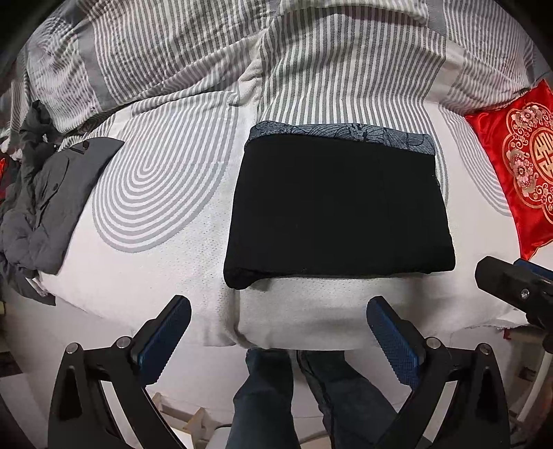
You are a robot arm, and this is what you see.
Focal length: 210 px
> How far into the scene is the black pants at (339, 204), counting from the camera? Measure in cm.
21.6 cm
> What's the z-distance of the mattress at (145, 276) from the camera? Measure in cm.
29.2 cm
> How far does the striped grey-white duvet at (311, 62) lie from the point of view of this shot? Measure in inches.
11.7 in
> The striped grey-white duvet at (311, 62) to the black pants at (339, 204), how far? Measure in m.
0.301 m
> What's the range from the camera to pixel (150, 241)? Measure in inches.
11.8 in
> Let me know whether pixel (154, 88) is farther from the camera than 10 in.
Yes
